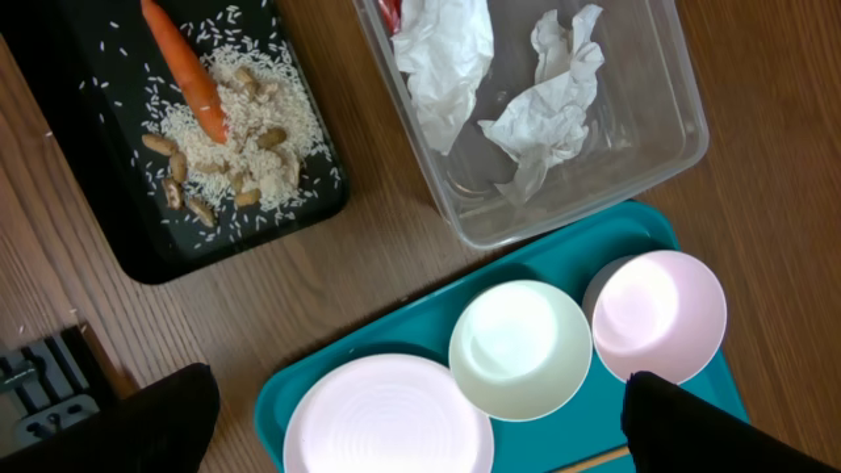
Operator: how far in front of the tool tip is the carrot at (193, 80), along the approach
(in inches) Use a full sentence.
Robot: Only counting the approach direction, the carrot at (193, 80) is forward of the fingertip plane by 10.6 in.
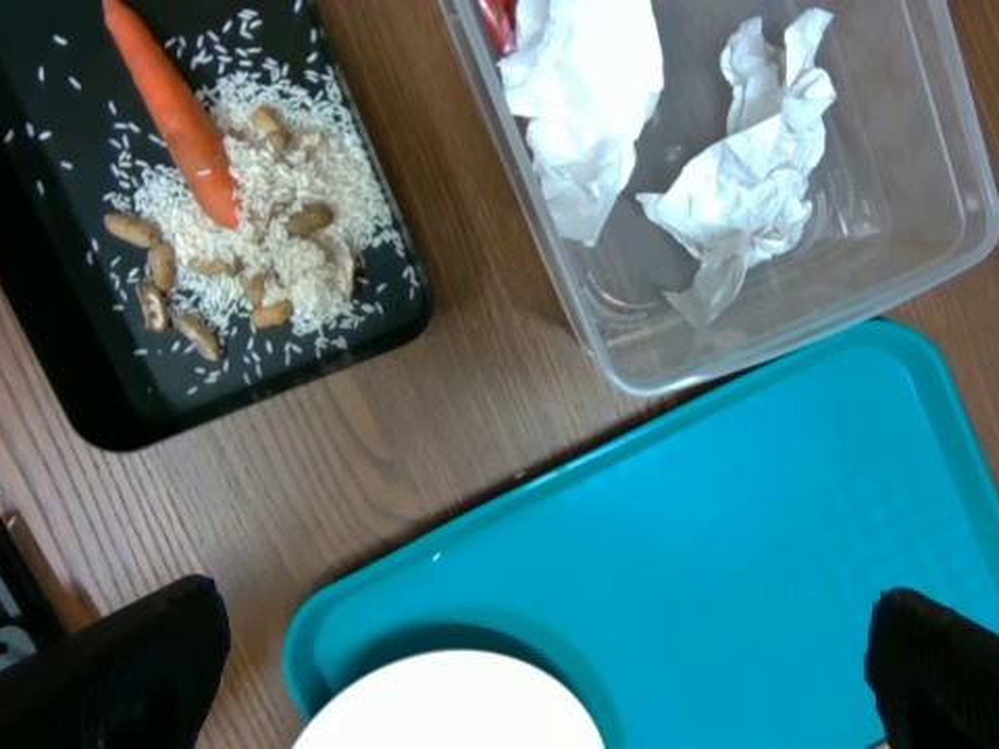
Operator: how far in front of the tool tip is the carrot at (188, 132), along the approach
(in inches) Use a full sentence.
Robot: Only counting the approach direction, the carrot at (188, 132) is forward of the fingertip plane by 10.5 in.
